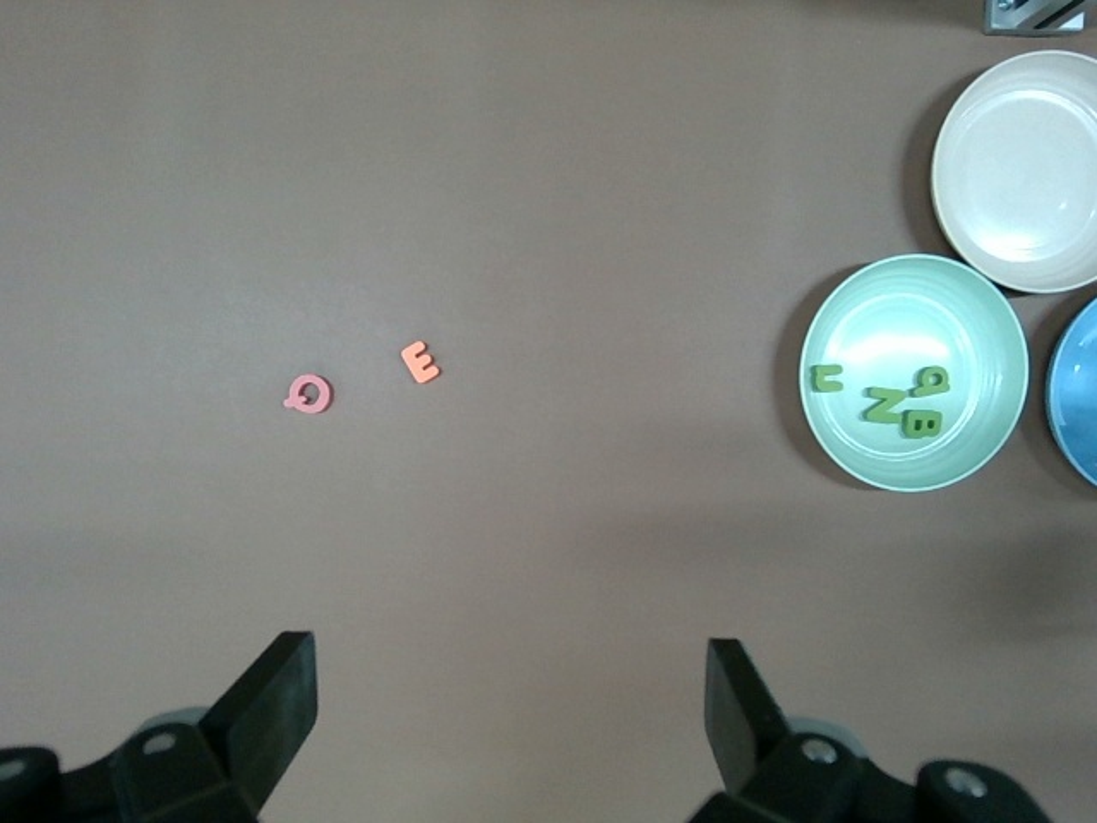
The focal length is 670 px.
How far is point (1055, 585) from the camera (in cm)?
59.9
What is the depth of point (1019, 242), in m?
0.57
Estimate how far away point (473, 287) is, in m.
0.56
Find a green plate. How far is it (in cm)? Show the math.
Position in the image: (916, 352)
Opposite edges: (914, 256), (914, 491)
Span in pixels = 491 - 256 = 235 px
True span ≈ 19.7 cm
Depth = focal length × true span / span in pixels = 670 × 19.7 / 235 = 56.2 cm
